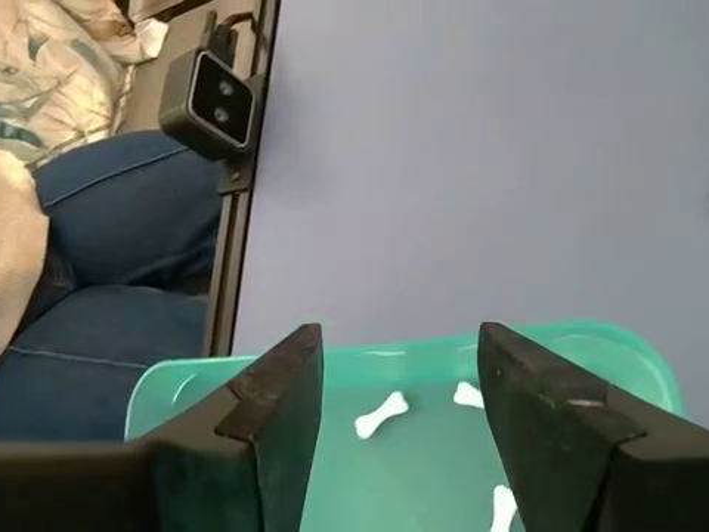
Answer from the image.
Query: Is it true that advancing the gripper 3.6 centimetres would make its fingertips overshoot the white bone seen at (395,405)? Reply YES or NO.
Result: NO.
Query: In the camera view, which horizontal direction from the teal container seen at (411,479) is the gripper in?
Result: left
